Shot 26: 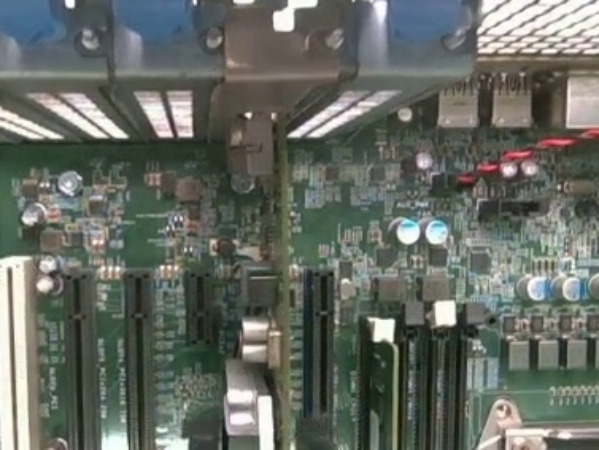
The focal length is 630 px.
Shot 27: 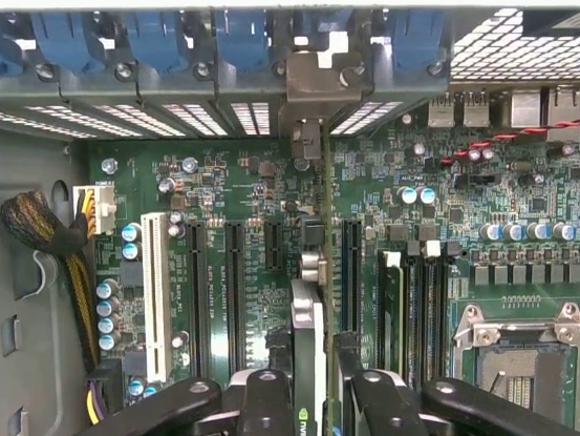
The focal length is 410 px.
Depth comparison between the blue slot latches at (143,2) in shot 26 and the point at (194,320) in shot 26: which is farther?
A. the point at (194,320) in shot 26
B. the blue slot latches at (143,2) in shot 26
A.

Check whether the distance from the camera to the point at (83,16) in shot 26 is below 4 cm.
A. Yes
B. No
B.

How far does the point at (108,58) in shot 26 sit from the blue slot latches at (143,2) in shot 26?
1.4 cm

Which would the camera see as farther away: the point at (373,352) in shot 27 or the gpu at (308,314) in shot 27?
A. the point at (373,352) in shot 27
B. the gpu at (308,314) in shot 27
A.

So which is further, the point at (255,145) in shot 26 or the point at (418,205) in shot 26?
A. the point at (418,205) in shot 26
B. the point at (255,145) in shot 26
A.

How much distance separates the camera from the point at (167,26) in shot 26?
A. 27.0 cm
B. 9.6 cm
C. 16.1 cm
B.

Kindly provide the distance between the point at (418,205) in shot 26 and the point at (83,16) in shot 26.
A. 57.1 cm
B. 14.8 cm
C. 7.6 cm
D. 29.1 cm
B.

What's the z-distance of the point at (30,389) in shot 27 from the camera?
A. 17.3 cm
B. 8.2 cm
A.

